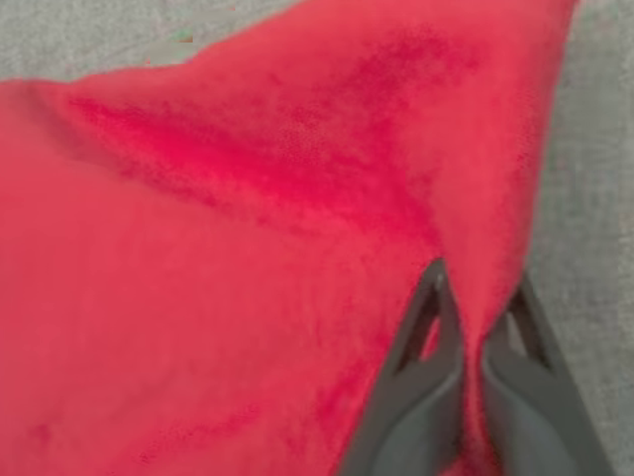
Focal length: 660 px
[request] Depth of the spot at column 64, row 198 from the viewer?
[reply] ~153 millimeters
[request] Depth of the spot at column 15, row 71 from the viewer?
[reply] ~206 millimeters
[request] Depth of the spot at column 592, row 166 from the viewer?
[reply] ~120 millimeters
[request] Depth of the spot at column 610, row 16 from the viewer?
[reply] ~121 millimeters
[request] Depth of the spot at column 125, row 3 from the viewer?
[reply] ~189 millimeters
[request] Depth of the spot at column 17, row 7 from the viewer?
[reply] ~211 millimeters
